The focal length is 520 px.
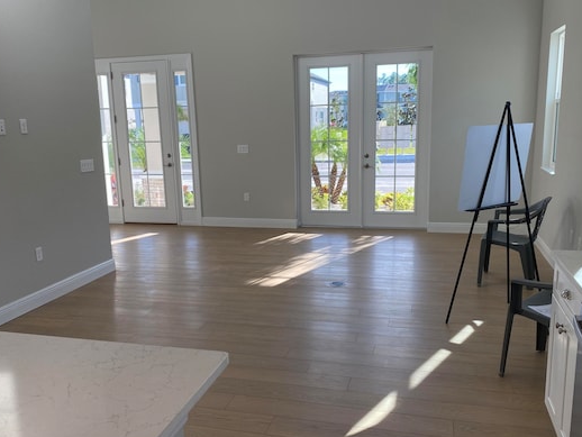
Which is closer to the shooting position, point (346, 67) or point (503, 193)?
point (503, 193)

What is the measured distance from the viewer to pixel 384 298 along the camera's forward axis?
4357 mm

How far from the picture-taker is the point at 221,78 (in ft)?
23.9

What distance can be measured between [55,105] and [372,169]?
13.3 ft

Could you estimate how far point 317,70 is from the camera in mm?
7063

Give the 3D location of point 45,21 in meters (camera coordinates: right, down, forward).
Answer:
(-2.05, -1.64, 4.39)

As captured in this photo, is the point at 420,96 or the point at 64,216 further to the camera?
the point at 420,96

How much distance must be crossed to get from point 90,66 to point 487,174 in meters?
3.67

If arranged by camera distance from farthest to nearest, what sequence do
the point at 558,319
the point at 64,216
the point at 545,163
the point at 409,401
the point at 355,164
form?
1. the point at 355,164
2. the point at 545,163
3. the point at 64,216
4. the point at 409,401
5. the point at 558,319

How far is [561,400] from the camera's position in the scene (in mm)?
2179

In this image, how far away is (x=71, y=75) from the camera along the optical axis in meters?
4.69

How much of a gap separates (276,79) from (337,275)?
325 centimetres

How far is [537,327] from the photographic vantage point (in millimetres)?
3336

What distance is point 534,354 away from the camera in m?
3.23

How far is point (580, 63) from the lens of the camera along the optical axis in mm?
4418

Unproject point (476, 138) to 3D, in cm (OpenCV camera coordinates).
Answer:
(134, -57, 377)

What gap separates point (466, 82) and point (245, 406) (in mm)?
5212

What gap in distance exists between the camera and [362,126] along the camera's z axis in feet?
22.9

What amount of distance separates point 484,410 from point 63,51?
4.32 metres

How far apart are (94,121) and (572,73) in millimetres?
4392

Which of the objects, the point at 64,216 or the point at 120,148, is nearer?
the point at 64,216

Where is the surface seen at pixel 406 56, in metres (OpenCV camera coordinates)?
(1.47, -2.06, 6.72)

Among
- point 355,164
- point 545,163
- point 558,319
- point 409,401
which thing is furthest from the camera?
point 355,164
